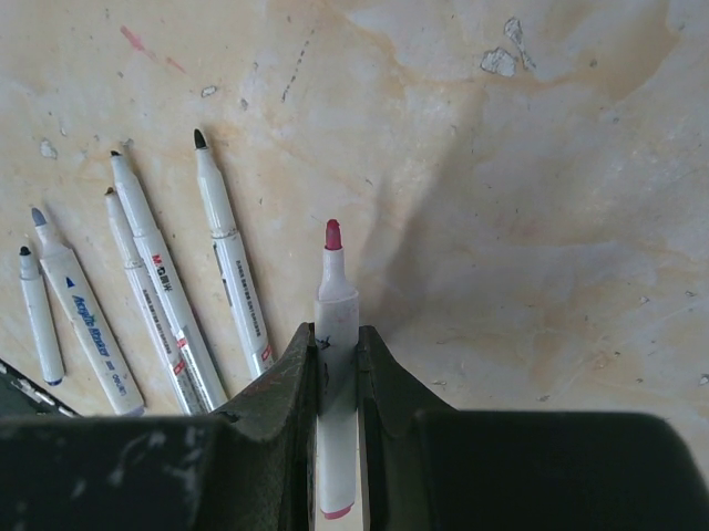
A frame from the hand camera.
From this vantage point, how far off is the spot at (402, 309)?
about 0.14 metres
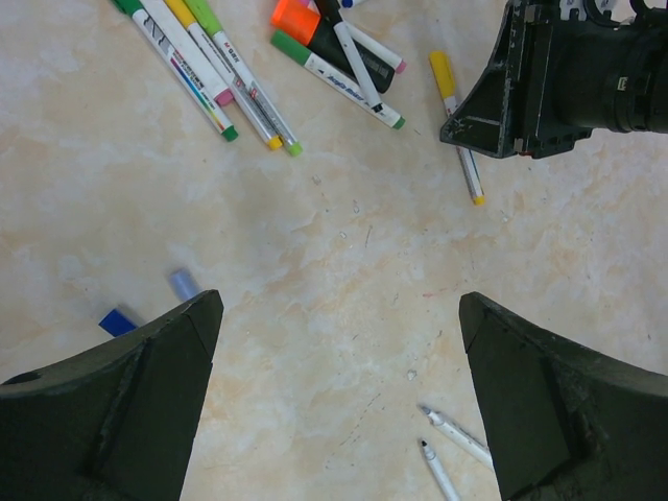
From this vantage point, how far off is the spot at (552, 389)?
about 0.08 metres
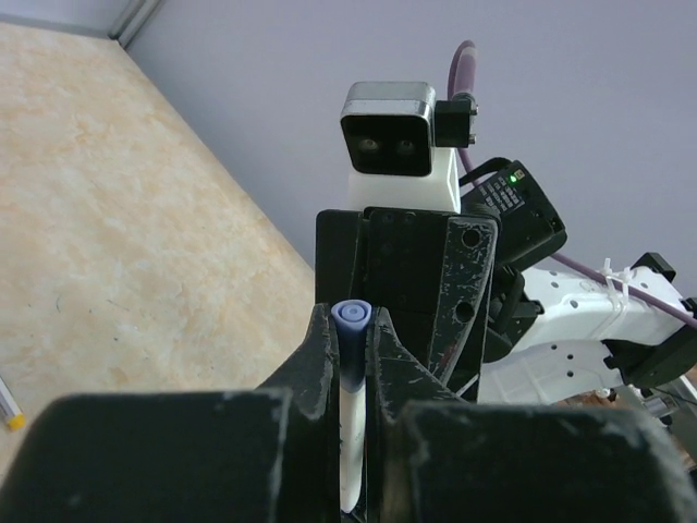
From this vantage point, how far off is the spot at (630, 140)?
about 0.65 metres
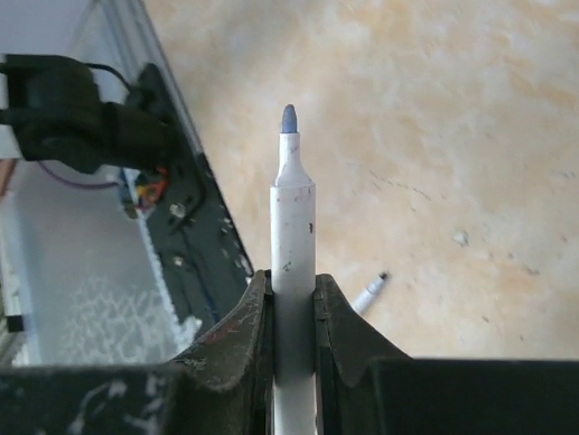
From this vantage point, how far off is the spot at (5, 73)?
about 0.36 metres
